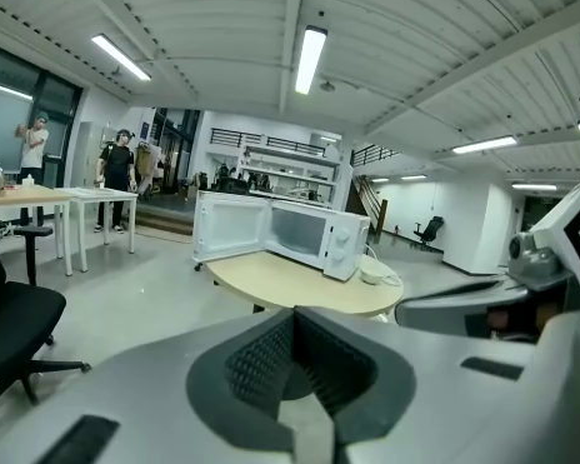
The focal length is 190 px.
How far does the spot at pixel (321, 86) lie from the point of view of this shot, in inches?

Roughly 79.9 in.

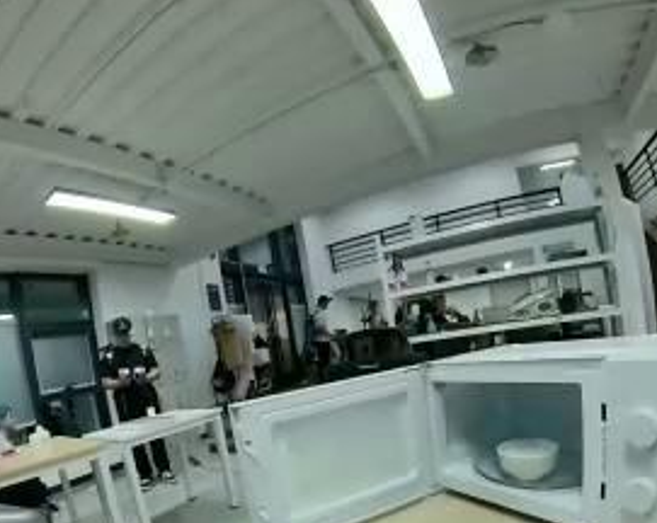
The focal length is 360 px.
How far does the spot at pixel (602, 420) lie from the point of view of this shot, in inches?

Roughly 14.8 in.

